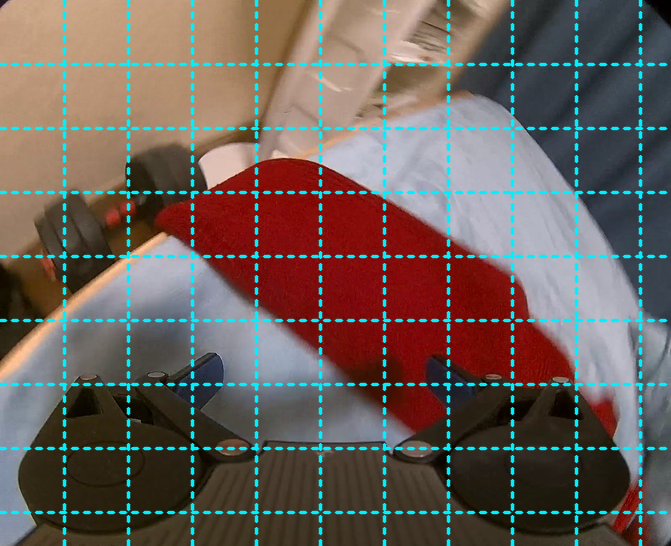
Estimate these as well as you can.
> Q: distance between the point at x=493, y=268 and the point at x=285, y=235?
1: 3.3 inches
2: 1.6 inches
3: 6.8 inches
3
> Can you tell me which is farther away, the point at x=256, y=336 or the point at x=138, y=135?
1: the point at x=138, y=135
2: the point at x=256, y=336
1
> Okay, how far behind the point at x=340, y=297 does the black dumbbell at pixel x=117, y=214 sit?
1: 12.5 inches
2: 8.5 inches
1
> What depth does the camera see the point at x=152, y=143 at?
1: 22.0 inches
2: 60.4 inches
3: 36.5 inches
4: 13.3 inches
1
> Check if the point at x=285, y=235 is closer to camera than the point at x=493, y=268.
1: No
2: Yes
2
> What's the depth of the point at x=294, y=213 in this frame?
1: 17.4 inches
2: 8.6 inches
2
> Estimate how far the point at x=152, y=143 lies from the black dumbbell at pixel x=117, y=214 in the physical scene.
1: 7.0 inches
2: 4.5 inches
1
